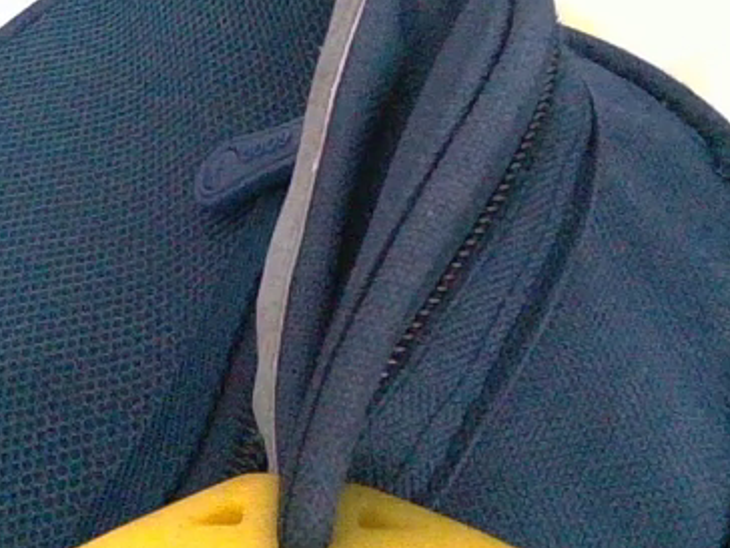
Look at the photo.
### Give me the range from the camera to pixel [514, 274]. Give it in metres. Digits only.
0.101

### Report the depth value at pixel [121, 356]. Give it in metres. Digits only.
0.132

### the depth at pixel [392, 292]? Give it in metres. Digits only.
0.082

